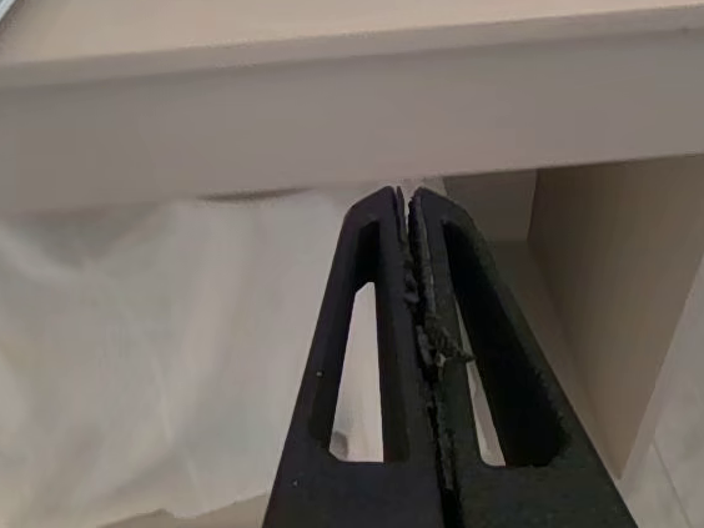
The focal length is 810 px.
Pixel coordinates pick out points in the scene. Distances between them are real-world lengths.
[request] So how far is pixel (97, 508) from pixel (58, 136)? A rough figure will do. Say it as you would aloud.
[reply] Forty-three centimetres
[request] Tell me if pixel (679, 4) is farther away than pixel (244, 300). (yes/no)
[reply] No
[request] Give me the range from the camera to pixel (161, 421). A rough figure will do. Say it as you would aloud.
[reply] Seventy centimetres
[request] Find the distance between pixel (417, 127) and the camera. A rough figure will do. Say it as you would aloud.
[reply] Forty-five centimetres
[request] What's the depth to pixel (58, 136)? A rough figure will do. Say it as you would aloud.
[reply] Forty-three centimetres
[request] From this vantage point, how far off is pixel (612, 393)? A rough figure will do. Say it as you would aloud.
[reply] Seventy-six centimetres
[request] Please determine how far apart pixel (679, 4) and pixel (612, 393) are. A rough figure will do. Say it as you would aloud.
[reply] Forty-four centimetres
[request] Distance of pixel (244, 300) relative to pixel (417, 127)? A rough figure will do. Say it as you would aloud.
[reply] Twenty-five centimetres
